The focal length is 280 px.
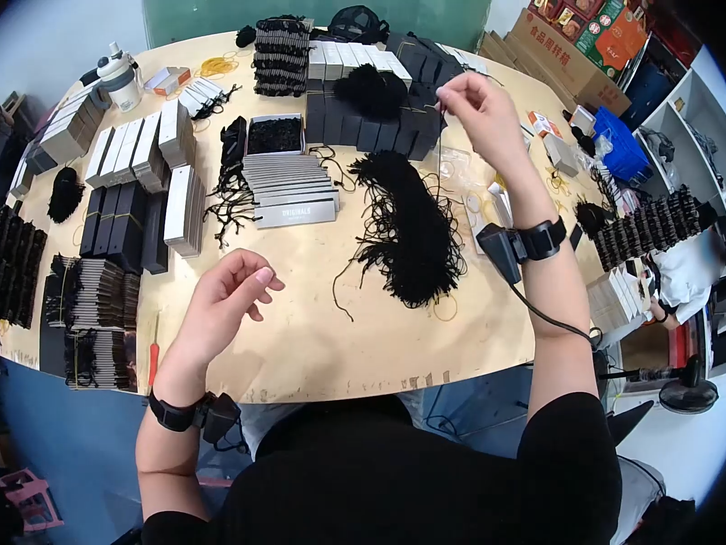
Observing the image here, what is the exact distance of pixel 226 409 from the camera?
235 millimetres

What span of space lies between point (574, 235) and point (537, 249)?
1.608 ft

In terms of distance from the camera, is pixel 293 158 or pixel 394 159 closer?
pixel 293 158

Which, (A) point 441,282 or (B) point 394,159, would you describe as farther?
(B) point 394,159

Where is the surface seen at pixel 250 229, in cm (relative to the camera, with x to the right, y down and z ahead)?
(-17.4, -6.7, 40.4)

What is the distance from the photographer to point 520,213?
0.255 m

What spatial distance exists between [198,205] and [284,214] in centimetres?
14.2

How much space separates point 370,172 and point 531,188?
314 mm

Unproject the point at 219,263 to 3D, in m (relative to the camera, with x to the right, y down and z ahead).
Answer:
(-0.134, -0.008, 0.236)

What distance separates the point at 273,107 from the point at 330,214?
303 mm

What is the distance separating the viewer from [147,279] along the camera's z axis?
0.346 meters

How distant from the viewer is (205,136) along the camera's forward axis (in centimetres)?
45.1

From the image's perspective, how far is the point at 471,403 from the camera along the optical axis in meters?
1.154

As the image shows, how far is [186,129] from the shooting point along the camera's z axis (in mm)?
368

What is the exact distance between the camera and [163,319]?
1.091 feet

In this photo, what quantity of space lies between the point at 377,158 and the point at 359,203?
0.366 feet

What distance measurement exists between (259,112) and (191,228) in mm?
314

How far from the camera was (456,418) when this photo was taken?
44.67 inches

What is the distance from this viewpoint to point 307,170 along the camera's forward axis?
424 mm

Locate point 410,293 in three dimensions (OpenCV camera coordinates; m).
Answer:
(0.072, 0.032, 0.420)
